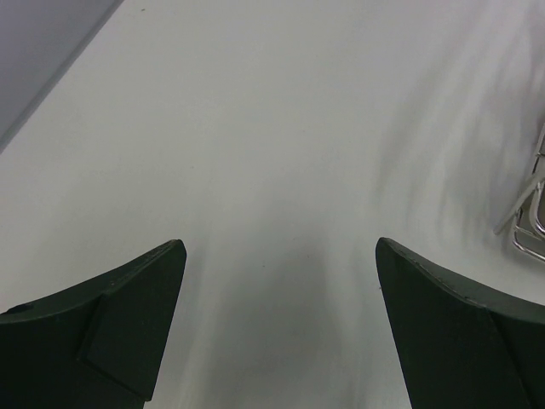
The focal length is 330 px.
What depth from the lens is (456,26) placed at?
0.293 metres

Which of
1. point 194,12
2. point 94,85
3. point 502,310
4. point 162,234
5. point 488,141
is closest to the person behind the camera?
point 502,310

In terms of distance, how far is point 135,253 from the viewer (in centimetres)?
19.8

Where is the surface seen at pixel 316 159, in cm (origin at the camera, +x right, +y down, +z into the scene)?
(2.7, -3.1, 22.9)

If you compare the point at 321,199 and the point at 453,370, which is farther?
the point at 321,199

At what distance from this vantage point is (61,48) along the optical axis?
0.908ft

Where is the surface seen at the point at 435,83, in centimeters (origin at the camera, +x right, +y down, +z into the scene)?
(12.6, -9.6, 26.1)

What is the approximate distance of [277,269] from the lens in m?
0.194

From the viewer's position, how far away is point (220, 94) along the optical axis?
256 mm

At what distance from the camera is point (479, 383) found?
0.239 feet

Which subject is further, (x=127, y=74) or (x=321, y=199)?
(x=127, y=74)

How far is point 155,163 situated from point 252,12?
175 millimetres

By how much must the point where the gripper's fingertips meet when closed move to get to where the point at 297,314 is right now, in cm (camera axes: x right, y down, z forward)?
(1.0, 4.1, 3.4)

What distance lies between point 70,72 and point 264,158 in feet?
0.589

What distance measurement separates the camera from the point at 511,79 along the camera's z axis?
264 millimetres

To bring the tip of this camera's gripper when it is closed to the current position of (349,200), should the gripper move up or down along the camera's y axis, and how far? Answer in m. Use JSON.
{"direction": "up", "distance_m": 0.022}

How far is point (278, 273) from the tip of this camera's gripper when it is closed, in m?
0.048

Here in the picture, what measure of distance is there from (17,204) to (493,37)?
1.288 ft

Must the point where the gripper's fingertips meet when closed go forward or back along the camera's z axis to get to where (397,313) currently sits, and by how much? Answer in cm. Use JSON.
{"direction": "back", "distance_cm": 2.7}

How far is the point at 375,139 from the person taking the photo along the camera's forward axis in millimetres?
236

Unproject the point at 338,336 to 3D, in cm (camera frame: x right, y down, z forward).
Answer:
(3.3, 7.1, 17.8)

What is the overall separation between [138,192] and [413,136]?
7.64 inches

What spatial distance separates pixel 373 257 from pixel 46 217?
205mm

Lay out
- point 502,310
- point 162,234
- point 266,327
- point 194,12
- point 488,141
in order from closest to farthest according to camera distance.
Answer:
1. point 502,310
2. point 266,327
3. point 162,234
4. point 488,141
5. point 194,12

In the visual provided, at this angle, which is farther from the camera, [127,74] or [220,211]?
[127,74]

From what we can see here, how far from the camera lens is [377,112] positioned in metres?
0.248

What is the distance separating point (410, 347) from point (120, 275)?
9.6 cm
